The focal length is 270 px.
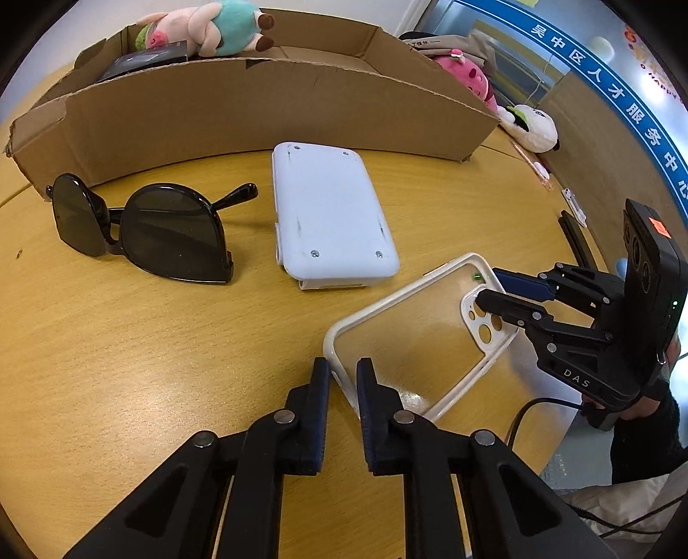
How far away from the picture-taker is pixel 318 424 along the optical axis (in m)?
0.076

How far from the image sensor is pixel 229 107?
4.96 inches

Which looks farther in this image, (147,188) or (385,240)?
(385,240)

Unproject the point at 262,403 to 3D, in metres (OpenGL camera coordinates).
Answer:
(-0.038, -0.052, -0.116)

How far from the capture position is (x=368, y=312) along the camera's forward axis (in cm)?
14.7

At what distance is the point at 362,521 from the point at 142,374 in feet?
0.455

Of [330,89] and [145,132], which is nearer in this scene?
[145,132]

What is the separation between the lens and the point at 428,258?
18.5cm

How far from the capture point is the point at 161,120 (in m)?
0.108

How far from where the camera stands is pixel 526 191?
0.344 meters

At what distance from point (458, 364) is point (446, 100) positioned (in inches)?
8.32

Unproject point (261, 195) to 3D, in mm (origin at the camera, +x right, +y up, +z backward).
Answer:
(-52, 66, -159)

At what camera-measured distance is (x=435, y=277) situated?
0.562 ft

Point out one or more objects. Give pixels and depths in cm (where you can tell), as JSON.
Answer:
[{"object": "pink plush", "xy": [465, 78]}, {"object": "cable", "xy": [529, 404]}, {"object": "pink-and-teal plush pig", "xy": [210, 26]}, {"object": "long cardboard box", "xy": [258, 107], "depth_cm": 13.6}, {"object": "white panda plush", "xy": [533, 128], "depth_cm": 42.7}, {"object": "black box", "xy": [138, 59]}]

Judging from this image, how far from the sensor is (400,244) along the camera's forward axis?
7.16 inches

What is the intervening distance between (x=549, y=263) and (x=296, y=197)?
336 millimetres

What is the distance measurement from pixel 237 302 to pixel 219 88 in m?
0.130

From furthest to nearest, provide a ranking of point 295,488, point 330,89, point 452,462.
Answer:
point 330,89, point 295,488, point 452,462
